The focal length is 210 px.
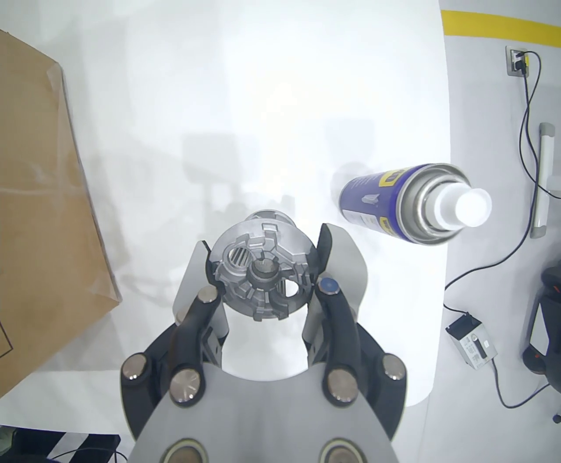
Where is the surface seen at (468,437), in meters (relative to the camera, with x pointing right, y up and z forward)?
(1.108, -1.182, 1.085)

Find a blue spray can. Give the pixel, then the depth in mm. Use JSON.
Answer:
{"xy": [395, 204], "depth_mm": 121}

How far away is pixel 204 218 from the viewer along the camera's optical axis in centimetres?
20.4

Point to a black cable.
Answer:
(526, 129)

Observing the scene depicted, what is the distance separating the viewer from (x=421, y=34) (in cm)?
17.0

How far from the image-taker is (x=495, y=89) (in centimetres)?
72.1

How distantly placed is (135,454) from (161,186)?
0.633 feet

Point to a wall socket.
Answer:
(513, 59)

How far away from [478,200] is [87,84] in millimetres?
295

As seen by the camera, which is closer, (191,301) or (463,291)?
(191,301)

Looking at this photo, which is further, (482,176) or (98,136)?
(482,176)

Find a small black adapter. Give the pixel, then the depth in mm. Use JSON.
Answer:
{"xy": [471, 339], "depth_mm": 822}

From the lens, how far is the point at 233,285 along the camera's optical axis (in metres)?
0.107

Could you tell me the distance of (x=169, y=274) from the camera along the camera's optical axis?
216 mm

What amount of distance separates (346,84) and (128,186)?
8.67 inches

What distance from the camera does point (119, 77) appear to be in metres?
0.171

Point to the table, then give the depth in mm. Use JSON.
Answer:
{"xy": [263, 109], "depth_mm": 183}

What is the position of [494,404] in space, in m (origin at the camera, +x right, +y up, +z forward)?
(1.202, -0.947, 1.039)

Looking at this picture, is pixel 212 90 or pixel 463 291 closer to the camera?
pixel 212 90

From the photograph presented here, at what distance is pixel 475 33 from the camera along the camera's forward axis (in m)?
0.675

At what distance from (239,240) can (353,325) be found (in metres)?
0.061

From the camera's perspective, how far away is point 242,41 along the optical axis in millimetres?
168
